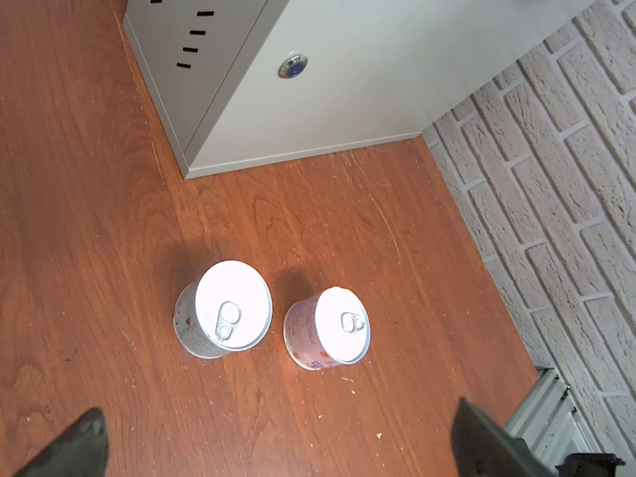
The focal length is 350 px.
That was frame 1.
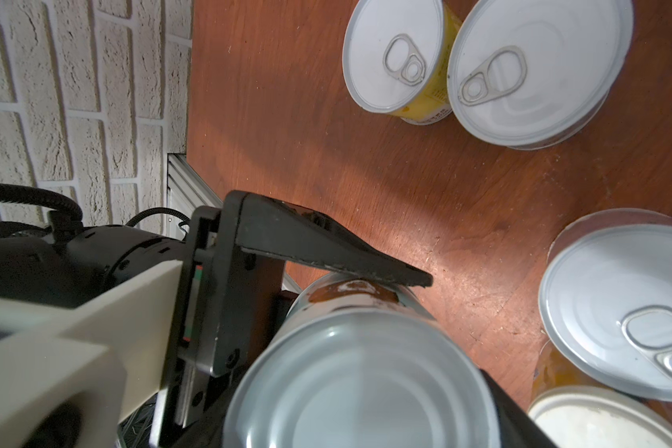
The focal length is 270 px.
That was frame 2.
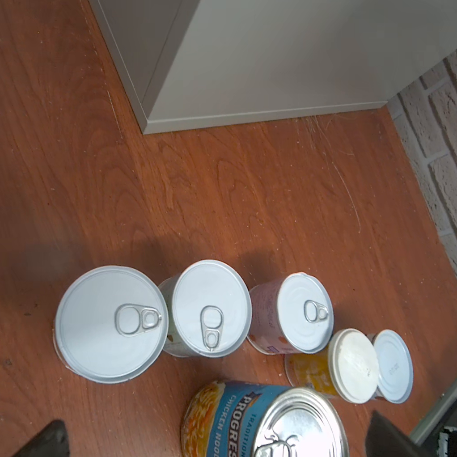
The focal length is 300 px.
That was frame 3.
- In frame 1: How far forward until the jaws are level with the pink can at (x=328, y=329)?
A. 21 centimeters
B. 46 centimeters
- A
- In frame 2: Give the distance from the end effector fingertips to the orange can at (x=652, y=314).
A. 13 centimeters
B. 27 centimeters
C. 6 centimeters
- A
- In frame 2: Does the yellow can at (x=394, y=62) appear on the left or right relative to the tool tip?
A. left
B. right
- B
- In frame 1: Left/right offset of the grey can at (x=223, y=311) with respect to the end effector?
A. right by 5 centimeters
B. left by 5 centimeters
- B
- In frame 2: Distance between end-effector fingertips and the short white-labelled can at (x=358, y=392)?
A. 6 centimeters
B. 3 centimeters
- B
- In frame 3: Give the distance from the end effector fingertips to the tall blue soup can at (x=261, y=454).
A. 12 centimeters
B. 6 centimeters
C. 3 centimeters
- A
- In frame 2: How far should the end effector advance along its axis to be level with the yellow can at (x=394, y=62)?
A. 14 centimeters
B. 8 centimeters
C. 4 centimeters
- A
